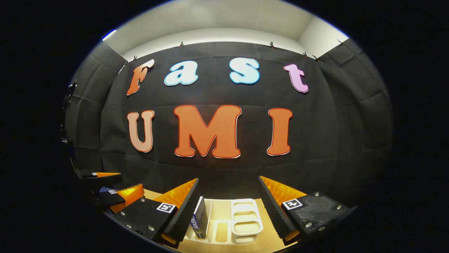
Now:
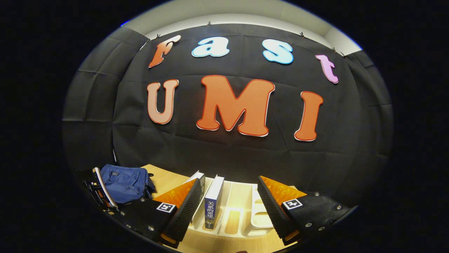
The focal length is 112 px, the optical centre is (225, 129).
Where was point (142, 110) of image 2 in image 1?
[125, 138]
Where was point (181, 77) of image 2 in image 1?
[156, 108]
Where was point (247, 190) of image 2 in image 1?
[228, 205]
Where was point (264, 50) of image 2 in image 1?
[231, 71]
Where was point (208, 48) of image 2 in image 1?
[179, 75]
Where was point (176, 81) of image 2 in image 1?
[152, 112]
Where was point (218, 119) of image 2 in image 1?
[193, 147]
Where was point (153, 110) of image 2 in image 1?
[135, 139]
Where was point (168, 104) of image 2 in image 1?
[148, 134]
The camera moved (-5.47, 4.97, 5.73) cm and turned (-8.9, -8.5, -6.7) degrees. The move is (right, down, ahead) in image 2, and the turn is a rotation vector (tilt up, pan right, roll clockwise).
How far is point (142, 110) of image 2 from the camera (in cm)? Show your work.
In image 1: (125, 138)
Lens distortion: too large to triangulate
Depth by eye ≈ 62.3 cm
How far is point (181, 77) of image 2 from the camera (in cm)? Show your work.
In image 1: (156, 108)
Lens distortion: too large to triangulate
Depth by eye ≈ 53.8 cm
